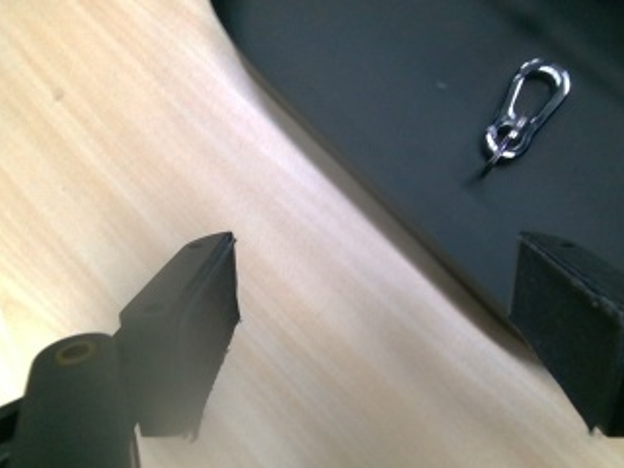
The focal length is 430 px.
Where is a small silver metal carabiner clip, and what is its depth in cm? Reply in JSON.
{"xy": [507, 139], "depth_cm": 18.0}
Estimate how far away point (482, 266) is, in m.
0.175
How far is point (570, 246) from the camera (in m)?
0.090
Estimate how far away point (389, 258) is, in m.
0.179
